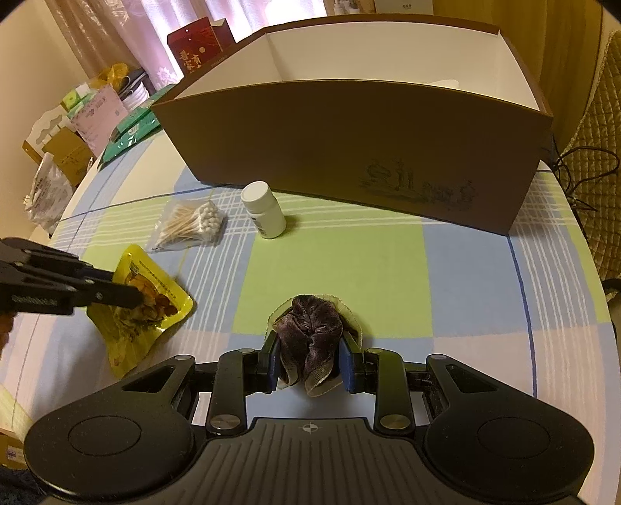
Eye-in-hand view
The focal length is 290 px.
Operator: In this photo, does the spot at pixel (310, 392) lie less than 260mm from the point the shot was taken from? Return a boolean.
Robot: true
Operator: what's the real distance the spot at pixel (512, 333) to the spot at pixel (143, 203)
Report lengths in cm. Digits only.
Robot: 43.9
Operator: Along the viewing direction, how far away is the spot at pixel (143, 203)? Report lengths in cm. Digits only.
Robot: 35.0
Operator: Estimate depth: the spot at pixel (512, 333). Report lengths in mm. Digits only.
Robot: 163
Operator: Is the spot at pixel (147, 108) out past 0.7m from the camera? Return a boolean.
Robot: false
